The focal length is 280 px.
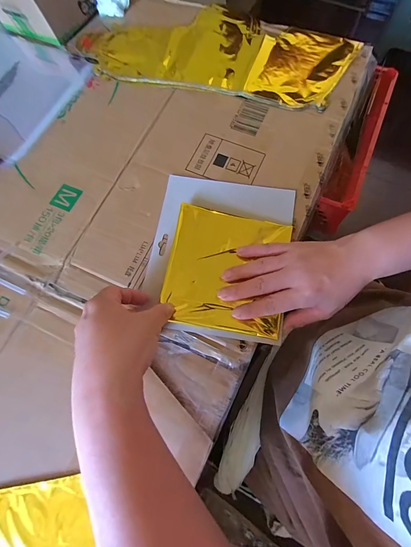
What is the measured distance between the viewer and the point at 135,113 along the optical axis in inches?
15.82

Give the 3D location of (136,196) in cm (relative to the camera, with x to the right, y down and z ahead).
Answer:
(-8.7, -10.1, 36.9)

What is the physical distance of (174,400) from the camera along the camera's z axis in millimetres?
298

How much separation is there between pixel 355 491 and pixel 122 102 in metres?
0.51

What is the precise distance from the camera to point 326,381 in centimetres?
28.3

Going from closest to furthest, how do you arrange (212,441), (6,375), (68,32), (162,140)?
(212,441) < (6,375) < (162,140) < (68,32)

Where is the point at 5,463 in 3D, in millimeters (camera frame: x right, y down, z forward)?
(-189, 182, 296)

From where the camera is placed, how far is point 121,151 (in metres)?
0.39

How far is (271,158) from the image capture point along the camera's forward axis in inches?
14.42

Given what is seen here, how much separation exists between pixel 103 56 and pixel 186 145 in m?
0.24

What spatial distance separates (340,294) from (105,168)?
0.34 metres

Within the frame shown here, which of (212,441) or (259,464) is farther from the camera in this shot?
(259,464)

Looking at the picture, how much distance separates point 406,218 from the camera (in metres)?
0.29

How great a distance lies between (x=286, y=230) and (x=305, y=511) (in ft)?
1.07

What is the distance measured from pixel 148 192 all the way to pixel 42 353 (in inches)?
8.79

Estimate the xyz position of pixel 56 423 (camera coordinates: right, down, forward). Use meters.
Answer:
(-0.146, 0.149, 0.302)

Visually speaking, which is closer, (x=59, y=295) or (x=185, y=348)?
(x=185, y=348)

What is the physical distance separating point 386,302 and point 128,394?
42.2cm

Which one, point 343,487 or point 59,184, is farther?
point 59,184

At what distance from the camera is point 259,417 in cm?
40.6

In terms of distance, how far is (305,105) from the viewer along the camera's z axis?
38.3 cm

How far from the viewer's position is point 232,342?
1.013ft

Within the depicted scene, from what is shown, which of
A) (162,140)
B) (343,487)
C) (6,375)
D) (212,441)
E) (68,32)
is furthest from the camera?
(68,32)
